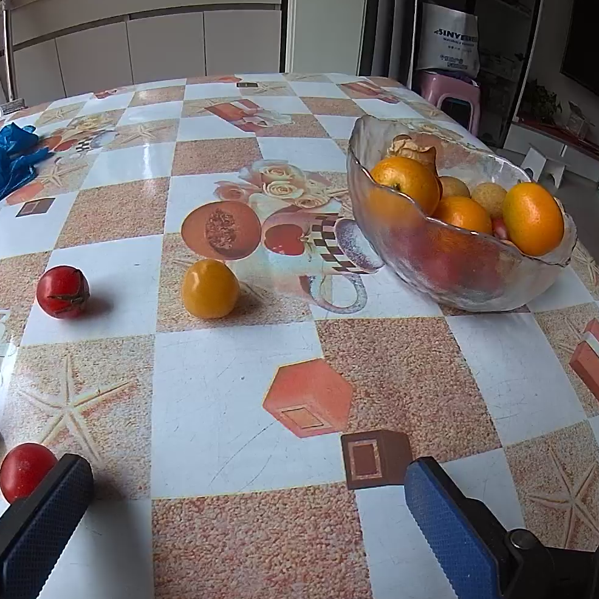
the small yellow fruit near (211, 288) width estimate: 2 cm
